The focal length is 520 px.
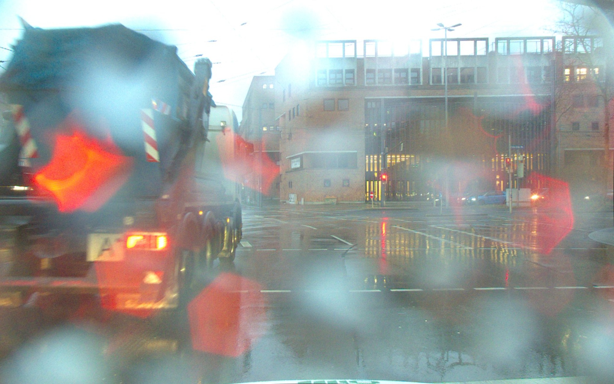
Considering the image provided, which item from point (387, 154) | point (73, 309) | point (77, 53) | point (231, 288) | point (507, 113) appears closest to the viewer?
point (73, 309)

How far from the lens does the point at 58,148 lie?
6.10 meters

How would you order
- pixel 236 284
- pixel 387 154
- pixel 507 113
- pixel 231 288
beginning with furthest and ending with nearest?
pixel 507 113 → pixel 387 154 → pixel 236 284 → pixel 231 288

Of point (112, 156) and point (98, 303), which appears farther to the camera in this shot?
point (112, 156)

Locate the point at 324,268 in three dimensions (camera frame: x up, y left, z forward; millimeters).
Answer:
(-1529, -248, 10342)

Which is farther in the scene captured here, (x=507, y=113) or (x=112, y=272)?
(x=507, y=113)

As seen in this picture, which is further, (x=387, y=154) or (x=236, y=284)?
(x=387, y=154)

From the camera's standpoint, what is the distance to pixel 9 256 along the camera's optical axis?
5353mm

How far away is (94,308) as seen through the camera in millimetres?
5102

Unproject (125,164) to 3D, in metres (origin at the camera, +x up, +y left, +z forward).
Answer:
(0.27, 2.19, 6.08)

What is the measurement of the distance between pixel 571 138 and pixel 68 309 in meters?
70.3

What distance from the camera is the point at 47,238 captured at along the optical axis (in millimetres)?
5509

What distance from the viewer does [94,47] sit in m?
5.75

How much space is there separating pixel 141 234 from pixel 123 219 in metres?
0.28

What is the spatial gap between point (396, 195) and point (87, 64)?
6077cm

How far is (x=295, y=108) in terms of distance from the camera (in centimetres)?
7196

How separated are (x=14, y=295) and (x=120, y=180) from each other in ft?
5.60

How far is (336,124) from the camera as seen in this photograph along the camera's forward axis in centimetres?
6672

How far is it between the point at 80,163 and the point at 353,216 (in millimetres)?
25907

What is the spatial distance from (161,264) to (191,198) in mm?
1201

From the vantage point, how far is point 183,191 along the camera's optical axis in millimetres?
6262

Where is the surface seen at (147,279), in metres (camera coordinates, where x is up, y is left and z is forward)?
(-0.84, 1.60, 5.04)

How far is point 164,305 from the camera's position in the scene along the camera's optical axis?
5.14 m
